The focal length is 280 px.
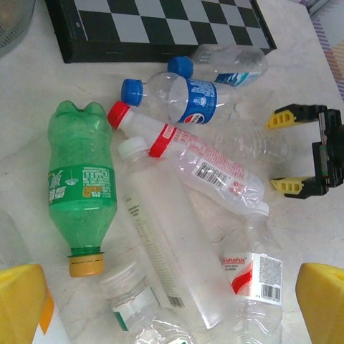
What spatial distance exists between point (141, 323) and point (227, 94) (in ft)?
0.917

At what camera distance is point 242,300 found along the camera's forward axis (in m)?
0.295

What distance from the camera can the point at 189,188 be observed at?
364 mm

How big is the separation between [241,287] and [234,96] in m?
0.237

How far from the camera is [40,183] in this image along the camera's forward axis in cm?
27.8

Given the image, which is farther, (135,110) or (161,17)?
(161,17)

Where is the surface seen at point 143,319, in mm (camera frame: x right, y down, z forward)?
(-25, 129, 243)

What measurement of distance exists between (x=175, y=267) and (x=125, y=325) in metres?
0.066

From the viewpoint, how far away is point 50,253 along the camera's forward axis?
0.868 ft

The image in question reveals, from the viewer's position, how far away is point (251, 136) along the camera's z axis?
0.448m

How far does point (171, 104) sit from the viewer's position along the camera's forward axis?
33.9 cm

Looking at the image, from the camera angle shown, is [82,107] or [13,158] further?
[82,107]

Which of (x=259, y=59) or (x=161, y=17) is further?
(x=259, y=59)

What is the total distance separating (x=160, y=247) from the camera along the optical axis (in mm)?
273

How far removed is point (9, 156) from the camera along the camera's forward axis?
271 millimetres

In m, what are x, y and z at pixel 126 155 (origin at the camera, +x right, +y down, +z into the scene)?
(-0.048, -0.018, 0.295)

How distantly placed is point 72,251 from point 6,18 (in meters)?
0.220
